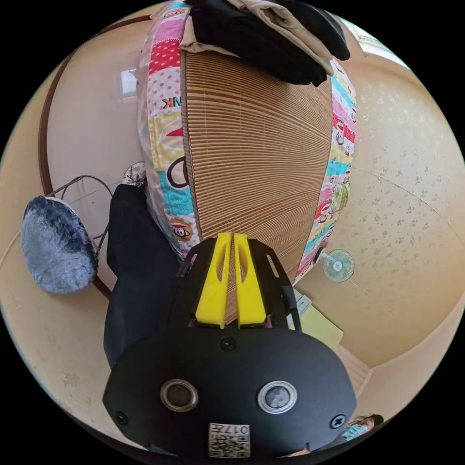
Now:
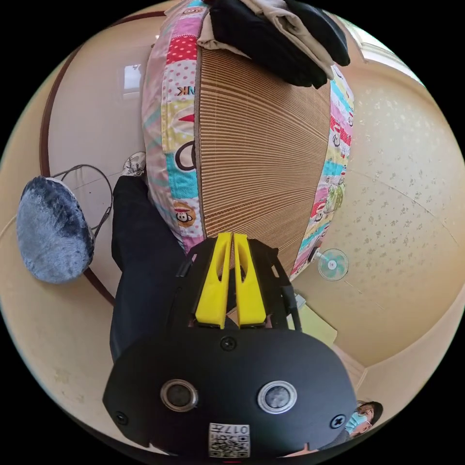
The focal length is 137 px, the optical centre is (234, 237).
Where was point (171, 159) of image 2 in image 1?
[163, 176]
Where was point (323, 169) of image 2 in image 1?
[327, 169]
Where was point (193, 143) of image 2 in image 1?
[184, 159]
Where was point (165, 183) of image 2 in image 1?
[161, 199]
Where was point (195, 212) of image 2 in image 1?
[192, 228]
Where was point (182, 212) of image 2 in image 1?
[179, 228]
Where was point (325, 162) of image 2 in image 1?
[328, 163]
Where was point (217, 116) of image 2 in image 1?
[207, 127]
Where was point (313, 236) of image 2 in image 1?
[318, 237]
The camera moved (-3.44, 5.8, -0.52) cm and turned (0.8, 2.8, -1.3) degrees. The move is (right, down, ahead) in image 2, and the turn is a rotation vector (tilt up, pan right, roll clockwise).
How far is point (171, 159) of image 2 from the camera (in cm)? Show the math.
In image 1: (163, 176)
Lens distortion: too large to triangulate
Depth by eye ≈ 36.6 cm
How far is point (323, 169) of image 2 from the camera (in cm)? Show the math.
In image 1: (327, 169)
Lens distortion: too large to triangulate
Depth by eye ≈ 92.5 cm
